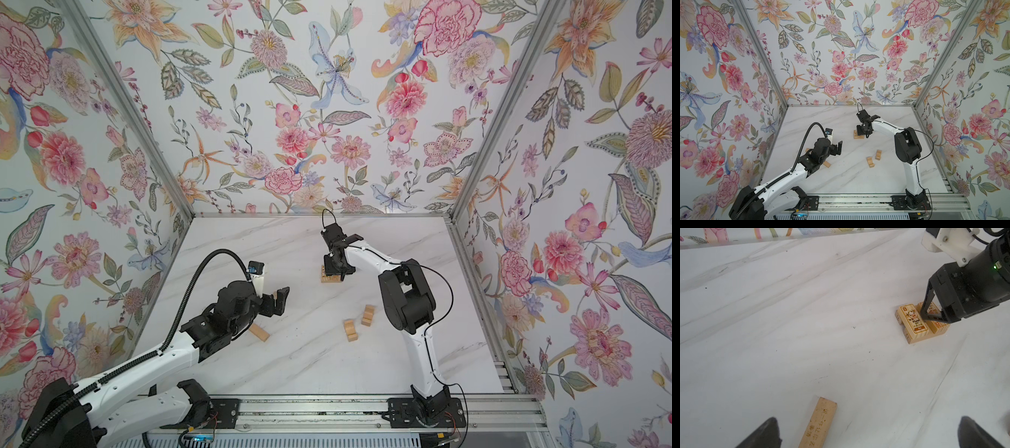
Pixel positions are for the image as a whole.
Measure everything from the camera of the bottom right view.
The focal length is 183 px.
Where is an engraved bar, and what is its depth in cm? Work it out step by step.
Position in the image: (814, 436)
Opposite edges: (804, 431), (825, 440)
Size in pixels = √((825 − 804)² + (440 − 431)²) = 23 px
True size ≈ 2.6 cm
Distance = focal length × true size ÷ size in pixels = 183 × 2.6 ÷ 23 = 20.7 cm
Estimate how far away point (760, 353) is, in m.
0.286
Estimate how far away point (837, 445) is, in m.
0.229
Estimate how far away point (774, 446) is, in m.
0.091
